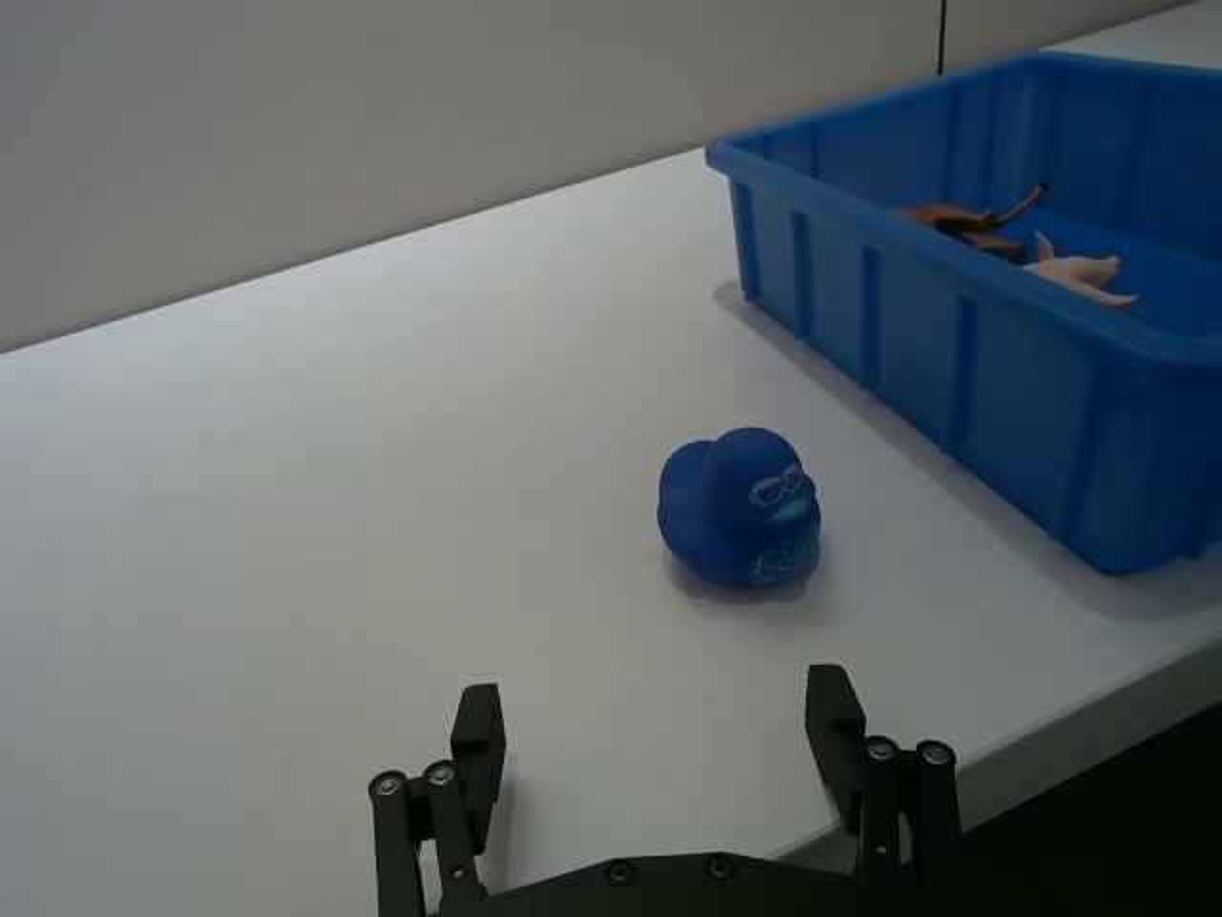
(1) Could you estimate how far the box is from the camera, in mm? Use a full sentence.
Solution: From the viewpoint of this photo, the box is 220 mm away.
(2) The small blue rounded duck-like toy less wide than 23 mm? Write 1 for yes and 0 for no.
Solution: 0
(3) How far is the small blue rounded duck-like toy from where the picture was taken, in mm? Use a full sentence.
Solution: Looking through the camera, the small blue rounded duck-like toy is about 196 mm away.
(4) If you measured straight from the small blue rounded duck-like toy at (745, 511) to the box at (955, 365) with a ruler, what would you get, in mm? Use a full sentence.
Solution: The Euclidean distance from the small blue rounded duck-like toy to the box measures 81 mm.
